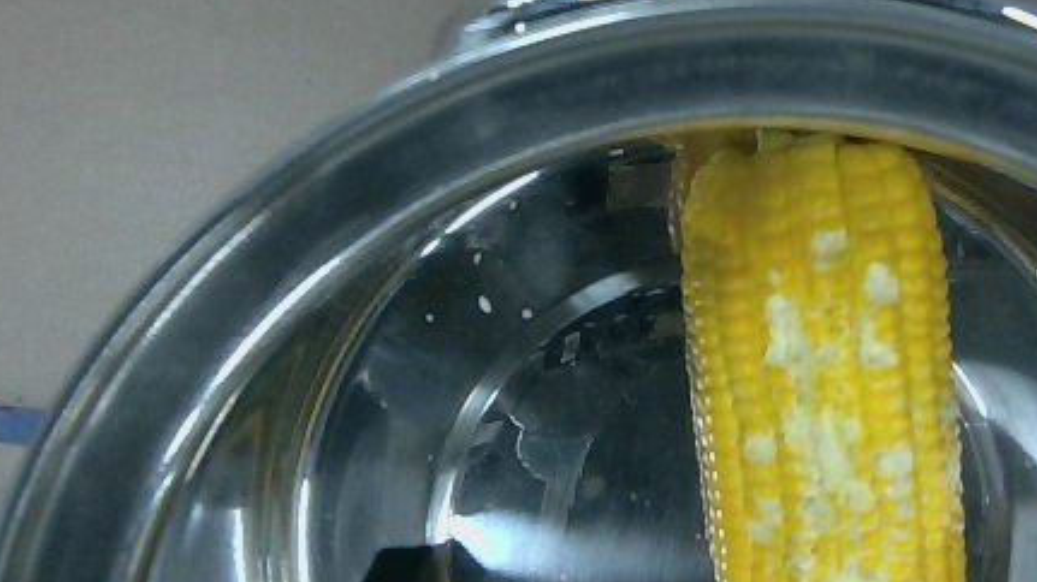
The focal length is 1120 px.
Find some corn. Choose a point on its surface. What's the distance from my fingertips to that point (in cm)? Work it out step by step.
Where the fingertips would meet: at (769, 567), depth ≈ 16.0 cm
Corn: at (812, 253), depth ≈ 19.2 cm
Forward = object depth - fingertip depth = 19.2 - 16.0 = 3.2 cm
Right of the fingertips ≈ 1.0 cm
Down from the fingertips ≈ -4.3 cm
Straight-line distance = √(forward² + right² + down²) = √(3.2² + 1.0² + (-4.3)²) = 5.5 cm
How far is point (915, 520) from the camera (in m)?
0.200
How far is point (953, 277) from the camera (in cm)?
24.5
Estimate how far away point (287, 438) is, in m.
0.213
